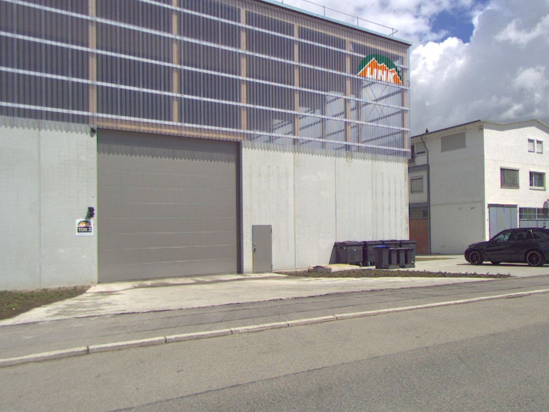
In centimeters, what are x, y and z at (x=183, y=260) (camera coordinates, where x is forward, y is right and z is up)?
(1890, -403, -231)

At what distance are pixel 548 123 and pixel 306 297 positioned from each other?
3649cm

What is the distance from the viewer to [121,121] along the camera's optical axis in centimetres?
1756

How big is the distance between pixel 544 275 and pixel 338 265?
9234mm

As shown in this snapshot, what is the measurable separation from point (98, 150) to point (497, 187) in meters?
28.5

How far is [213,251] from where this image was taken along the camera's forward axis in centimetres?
1965

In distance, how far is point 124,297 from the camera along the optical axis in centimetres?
1055

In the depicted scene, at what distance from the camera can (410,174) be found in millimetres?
37432

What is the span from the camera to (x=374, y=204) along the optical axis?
953 inches

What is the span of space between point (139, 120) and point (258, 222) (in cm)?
685

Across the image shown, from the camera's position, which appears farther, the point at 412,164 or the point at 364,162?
the point at 412,164

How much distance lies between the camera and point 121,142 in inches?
702

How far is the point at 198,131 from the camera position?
62.8ft

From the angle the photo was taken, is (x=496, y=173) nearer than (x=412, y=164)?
Yes

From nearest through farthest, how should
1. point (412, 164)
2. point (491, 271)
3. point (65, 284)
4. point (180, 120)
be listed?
point (491, 271), point (65, 284), point (180, 120), point (412, 164)

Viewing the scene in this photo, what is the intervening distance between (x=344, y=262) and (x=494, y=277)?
8.84m

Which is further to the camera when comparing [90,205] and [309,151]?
[309,151]

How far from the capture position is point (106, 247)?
17.4m

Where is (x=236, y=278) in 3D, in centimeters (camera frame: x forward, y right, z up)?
(1693, -151, -279)

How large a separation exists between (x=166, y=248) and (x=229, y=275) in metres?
2.93

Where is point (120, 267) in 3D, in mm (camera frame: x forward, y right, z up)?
(17612, -6329, -2418)

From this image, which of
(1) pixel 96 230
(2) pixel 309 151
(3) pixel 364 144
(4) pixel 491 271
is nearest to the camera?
(4) pixel 491 271

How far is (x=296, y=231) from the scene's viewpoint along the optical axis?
70.6 ft
